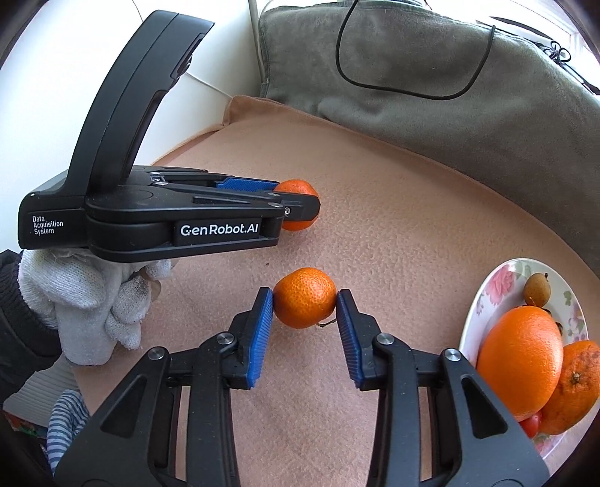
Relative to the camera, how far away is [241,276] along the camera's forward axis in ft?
0.59

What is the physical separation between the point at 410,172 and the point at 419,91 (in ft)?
0.32

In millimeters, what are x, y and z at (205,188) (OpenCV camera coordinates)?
(-48, -24, 106)

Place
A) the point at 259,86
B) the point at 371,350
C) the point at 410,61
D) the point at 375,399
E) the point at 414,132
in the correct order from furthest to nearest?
the point at 259,86
the point at 414,132
the point at 410,61
the point at 375,399
the point at 371,350

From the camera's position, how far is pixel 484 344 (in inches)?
3.98

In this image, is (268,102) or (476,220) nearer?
(476,220)

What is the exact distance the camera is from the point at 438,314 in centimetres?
14.3

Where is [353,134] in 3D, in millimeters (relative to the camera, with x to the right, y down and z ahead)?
(70, -140, 288)

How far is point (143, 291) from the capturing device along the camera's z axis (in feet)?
0.36

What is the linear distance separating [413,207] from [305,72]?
25.6 cm

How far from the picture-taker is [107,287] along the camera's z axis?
0.283 ft

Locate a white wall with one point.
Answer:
[75, 75]

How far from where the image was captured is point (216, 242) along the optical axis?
0.277ft

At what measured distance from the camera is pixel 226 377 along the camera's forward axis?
0.06m

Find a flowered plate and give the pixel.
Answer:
(499,279)

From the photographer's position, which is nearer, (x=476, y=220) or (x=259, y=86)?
(x=476, y=220)

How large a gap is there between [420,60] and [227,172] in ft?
0.86

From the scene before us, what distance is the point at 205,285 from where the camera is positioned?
0.18 m

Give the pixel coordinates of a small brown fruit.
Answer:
(537, 289)

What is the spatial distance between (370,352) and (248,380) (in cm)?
4.4
